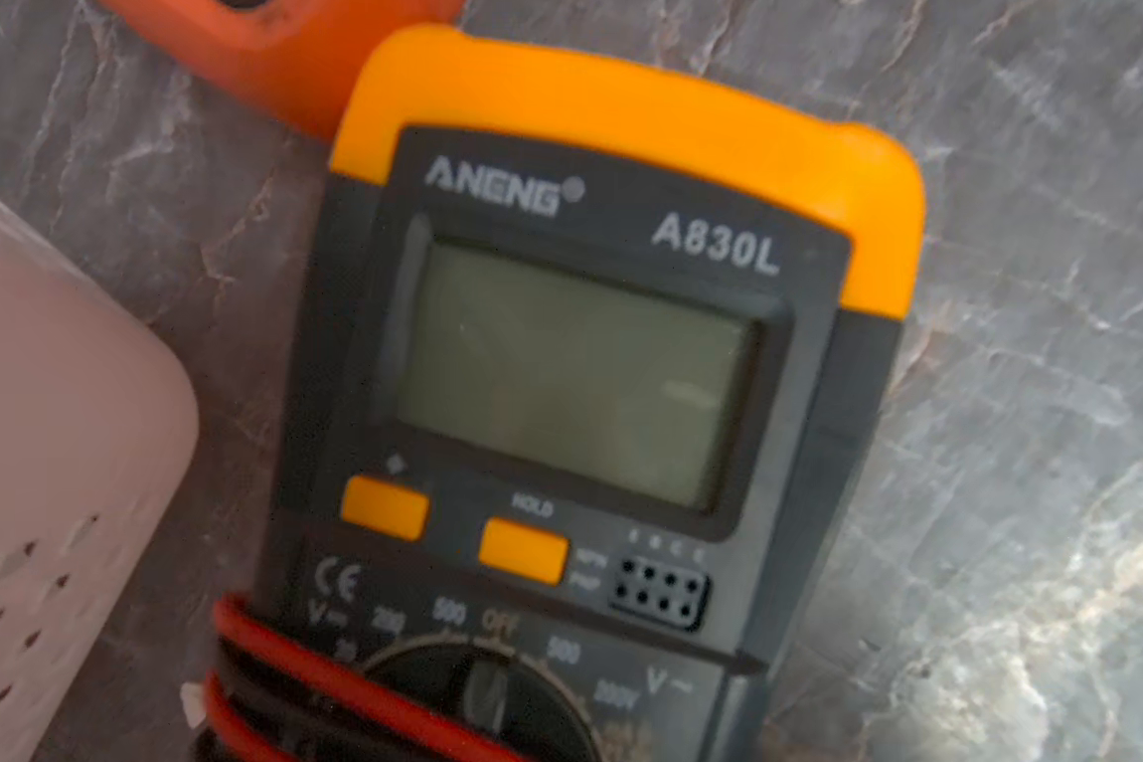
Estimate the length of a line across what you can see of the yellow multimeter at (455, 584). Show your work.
Real size ≈ 6.2 cm
Endpoints: (267, 538), (776, 664)
Size in the image = √((776 − 267)² + (664 − 538)²) = 524 px
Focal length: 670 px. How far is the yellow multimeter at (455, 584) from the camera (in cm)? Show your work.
Distance = focal length × real size / size in the image = 670 × 6.2 / 524 = 7.9 cm
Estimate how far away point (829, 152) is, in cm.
7.2
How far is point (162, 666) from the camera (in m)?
0.137
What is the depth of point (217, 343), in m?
0.131
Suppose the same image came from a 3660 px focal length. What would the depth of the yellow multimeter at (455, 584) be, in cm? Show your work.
Distance = focal length × real size / size in the image = 3660 × 6.2 / 524 = 43.3 cm
